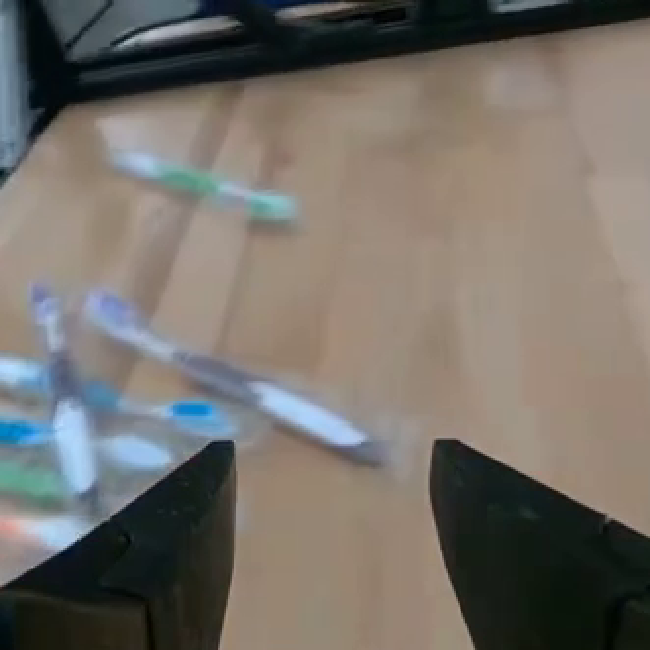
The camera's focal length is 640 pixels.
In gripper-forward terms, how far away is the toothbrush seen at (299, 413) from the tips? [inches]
5.9

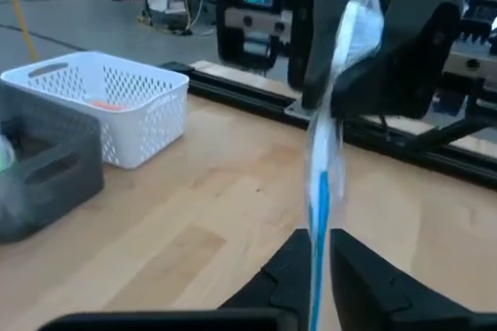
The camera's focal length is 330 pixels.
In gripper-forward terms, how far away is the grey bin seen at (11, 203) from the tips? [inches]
6.7

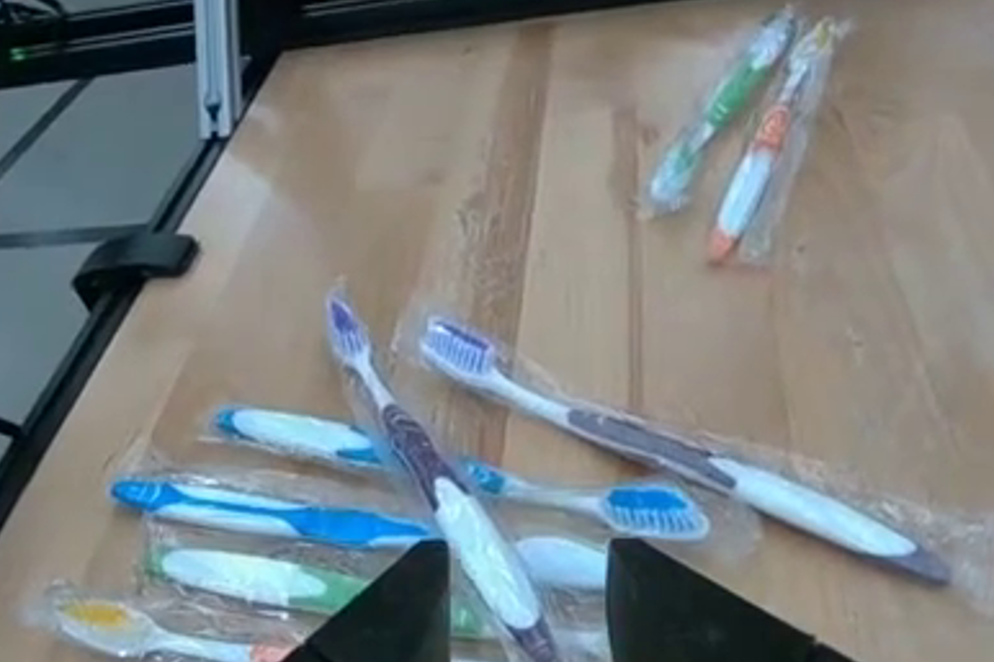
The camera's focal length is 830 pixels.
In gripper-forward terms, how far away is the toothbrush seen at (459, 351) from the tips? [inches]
7.9

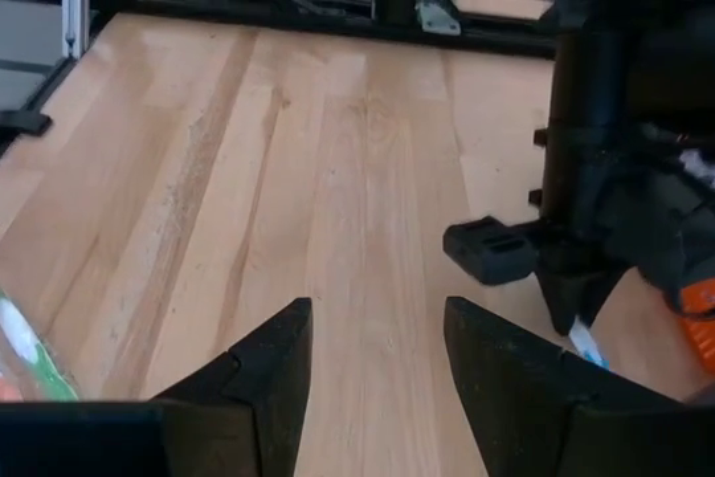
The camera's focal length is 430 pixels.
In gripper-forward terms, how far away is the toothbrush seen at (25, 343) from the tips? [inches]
5.4

